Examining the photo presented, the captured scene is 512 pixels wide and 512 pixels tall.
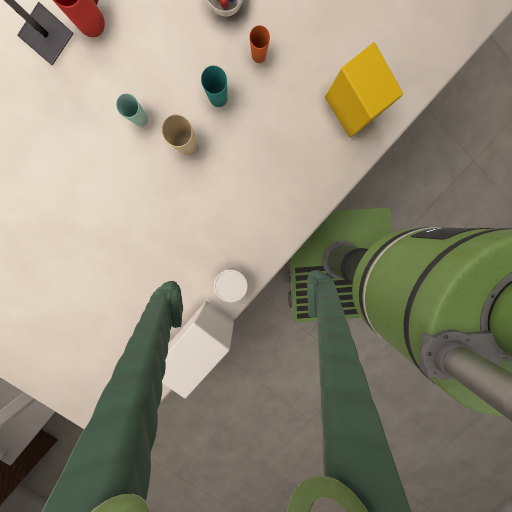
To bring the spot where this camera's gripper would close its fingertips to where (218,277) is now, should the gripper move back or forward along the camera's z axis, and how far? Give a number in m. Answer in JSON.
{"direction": "forward", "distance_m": 0.436}

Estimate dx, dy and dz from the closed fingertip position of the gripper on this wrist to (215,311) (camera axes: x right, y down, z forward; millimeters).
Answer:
(-138, 164, 505)

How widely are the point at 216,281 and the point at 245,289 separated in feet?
0.334

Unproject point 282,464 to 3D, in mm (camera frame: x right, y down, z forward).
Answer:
(246, 1936, 1840)

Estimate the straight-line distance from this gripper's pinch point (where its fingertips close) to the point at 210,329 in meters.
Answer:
0.447

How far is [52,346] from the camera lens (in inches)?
30.20

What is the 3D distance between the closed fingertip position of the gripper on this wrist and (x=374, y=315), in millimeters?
416

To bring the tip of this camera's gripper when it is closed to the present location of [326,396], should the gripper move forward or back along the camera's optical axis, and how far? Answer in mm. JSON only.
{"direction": "back", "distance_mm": 155}

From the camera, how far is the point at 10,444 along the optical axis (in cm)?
130.9

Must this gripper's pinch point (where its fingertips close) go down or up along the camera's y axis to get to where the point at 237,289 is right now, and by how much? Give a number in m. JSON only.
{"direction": "down", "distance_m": 0.072}

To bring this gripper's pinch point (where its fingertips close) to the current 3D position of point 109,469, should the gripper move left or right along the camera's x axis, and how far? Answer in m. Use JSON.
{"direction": "left", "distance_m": 0.028}

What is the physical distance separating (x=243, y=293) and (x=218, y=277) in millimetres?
101

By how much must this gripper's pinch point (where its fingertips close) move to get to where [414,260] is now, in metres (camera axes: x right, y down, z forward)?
(0.339, -0.033, 0.178)

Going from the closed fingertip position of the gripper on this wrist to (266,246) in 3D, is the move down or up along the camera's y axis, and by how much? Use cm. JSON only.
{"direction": "up", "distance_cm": 7.7}

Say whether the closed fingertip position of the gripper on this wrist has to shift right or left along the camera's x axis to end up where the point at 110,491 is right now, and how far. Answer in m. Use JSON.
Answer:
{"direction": "left", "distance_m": 0.024}

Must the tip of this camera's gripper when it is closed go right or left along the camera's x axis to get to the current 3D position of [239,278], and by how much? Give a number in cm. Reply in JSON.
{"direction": "left", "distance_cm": 4.3}

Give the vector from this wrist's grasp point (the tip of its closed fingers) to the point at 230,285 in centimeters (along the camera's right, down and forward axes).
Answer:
(-7.4, 5.8, 44.3)

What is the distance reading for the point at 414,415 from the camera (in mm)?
1805

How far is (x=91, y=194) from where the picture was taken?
68.6cm

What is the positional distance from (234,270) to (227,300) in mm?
108
